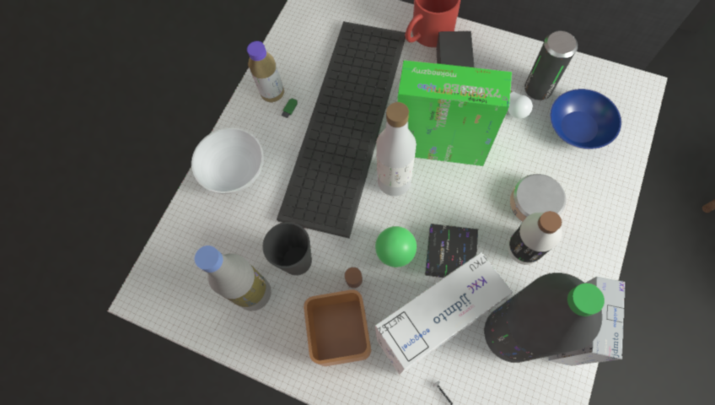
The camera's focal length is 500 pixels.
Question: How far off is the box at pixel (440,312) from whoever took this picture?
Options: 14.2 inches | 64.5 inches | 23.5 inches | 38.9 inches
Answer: 23.5 inches

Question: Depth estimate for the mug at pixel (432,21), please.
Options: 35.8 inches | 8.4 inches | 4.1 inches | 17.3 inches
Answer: 35.8 inches

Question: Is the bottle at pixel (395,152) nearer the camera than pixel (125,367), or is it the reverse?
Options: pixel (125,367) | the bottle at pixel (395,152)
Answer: the bottle at pixel (395,152)

